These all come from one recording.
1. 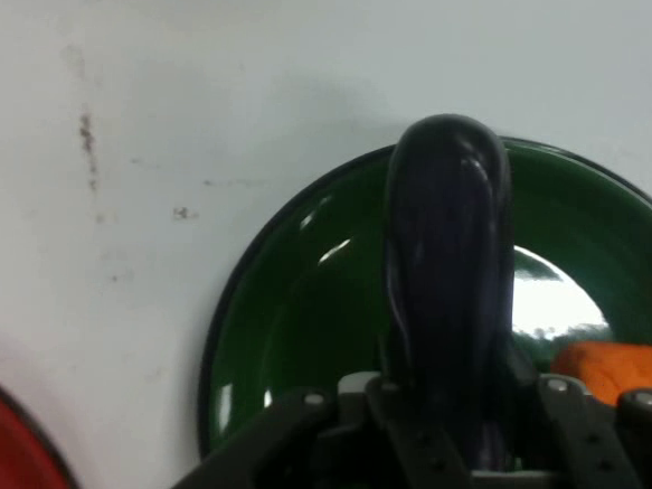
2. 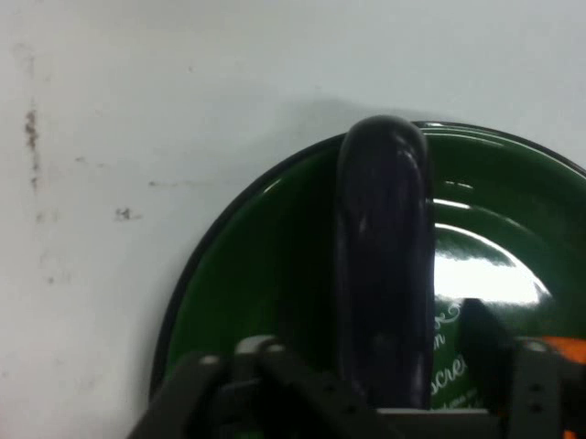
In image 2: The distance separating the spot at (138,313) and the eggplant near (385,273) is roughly 11.0 cm.
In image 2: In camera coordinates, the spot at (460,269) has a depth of 25.1 cm.
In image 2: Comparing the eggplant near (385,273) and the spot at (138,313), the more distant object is the spot at (138,313).
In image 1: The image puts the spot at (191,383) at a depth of 29.3 cm.
